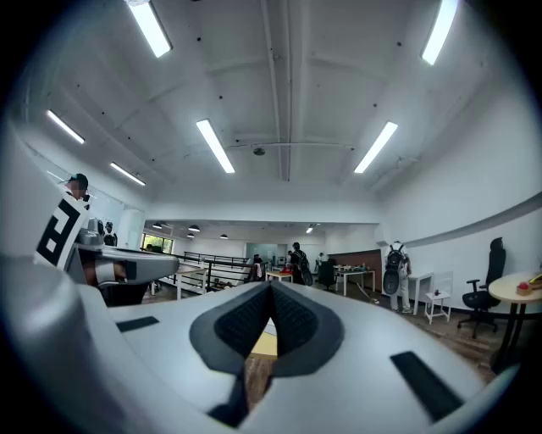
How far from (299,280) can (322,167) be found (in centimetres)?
329.1

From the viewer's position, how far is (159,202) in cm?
406.2

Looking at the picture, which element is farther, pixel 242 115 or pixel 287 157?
pixel 287 157

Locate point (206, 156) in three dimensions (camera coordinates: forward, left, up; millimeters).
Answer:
(3143, 1857, 1723)

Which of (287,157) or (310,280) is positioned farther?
(310,280)

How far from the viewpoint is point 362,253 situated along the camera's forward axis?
14.676 feet

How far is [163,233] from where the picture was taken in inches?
240.98

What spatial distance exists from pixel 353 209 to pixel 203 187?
4.830 m

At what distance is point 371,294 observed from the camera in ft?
10.240

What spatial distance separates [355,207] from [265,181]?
9.208 feet

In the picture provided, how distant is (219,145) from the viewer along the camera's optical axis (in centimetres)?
183.9

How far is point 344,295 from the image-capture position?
3.458m

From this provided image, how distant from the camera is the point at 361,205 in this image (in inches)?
131.87

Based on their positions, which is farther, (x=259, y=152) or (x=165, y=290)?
(x=165, y=290)

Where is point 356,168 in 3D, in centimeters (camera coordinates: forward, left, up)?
(214.9, -164.9, 97.2)

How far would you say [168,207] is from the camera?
3938 mm

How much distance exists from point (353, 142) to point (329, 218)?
197.3 centimetres

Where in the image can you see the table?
[264,344]
